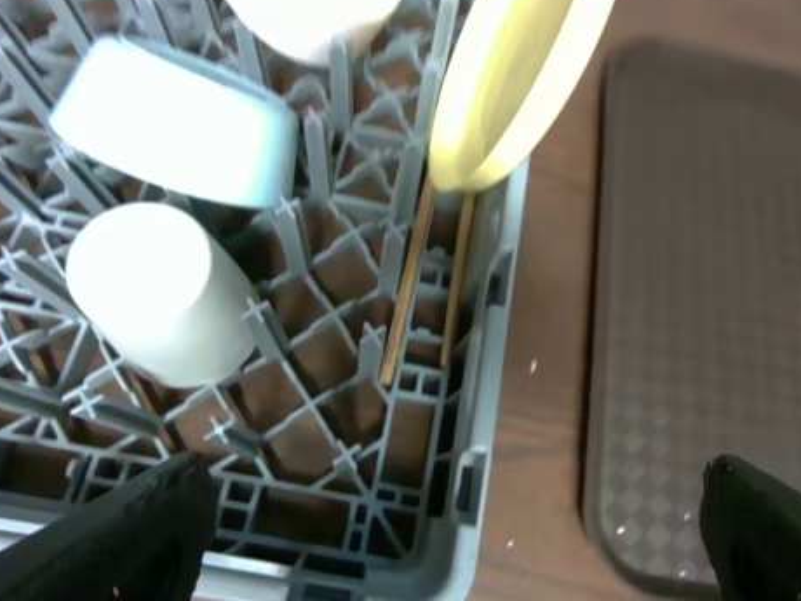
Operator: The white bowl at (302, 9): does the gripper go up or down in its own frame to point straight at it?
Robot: up
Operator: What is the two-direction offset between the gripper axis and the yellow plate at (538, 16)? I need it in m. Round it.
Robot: 0.05 m right, 0.07 m up
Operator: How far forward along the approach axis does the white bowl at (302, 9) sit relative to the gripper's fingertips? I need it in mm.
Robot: approximately 261 mm
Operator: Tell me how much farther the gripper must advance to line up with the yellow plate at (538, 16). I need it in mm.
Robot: approximately 284 mm
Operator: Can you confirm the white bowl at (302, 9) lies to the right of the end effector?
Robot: no
